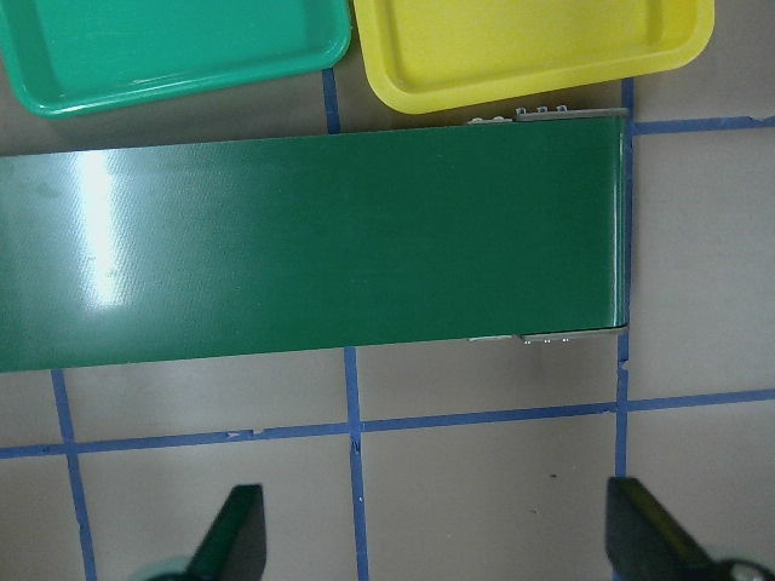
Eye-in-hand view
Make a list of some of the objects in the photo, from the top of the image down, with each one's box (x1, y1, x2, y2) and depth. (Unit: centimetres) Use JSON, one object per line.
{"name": "yellow plastic tray", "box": [355, 0, 714, 114], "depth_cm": 43.7}
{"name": "green plastic tray", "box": [0, 0, 350, 117], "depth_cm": 42.6}

